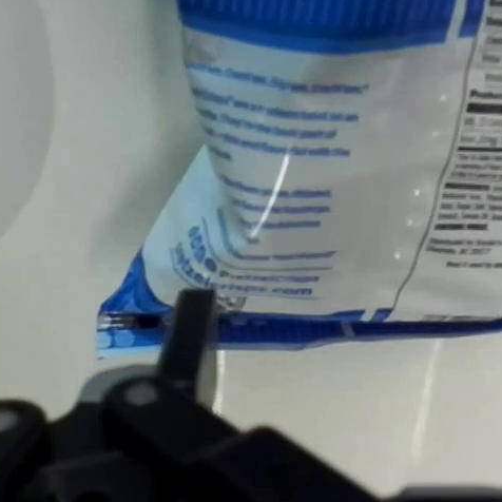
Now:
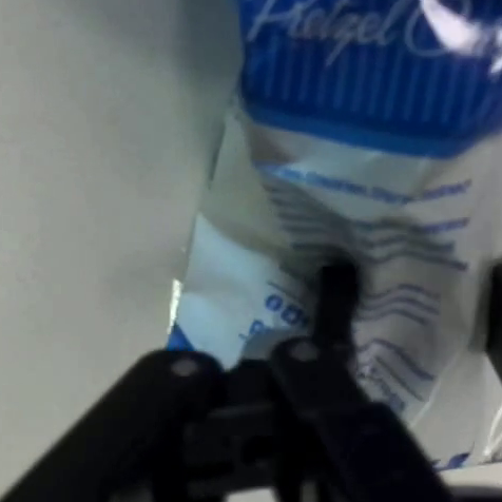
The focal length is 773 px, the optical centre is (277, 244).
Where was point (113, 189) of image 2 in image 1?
[177, 112]
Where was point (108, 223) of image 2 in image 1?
[174, 140]
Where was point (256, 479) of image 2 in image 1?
on the gripper
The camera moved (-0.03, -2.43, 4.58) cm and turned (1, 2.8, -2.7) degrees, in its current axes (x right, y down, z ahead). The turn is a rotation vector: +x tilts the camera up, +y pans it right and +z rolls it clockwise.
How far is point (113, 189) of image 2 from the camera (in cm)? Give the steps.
Same point in image 1: (177, 112)
Lens distortion: small
Corrected for the turn = (177, 112) rotated by (-1, -2.8, 2.7) degrees = (145, 119)
Disparity in y = 119 − 189 = -70 px
Pixels from centre = 119 − 244 = -125 px
Depth = (focal length × move down − pixels from centre × move ahead) / disparity = (773 × (-2.43) − (-125) × 4.58) / (-70) = (-1878.39 − (-572.5)) / (-70) = -1305.89 / (-70) = 18.7 cm
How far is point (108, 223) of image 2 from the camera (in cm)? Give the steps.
Same point in image 1: (174, 140)
Lens distortion: small
Corrected for the turn = (174, 140) rotated by (-1, -2.8, 2.7) degrees = (140, 147)
Disparity in y = 147 − 223 = -76 px
Pixels from centre = 147 − 244 = -97 px
Depth = (focal length × move down − pixels from centre × move ahead) / disparity = (773 × (-2.43) − (-97) × 4.58) / (-76) = (-1878.39 − (-444.26)) / (-76) = -1434.13 / (-76) = 18.9 cm
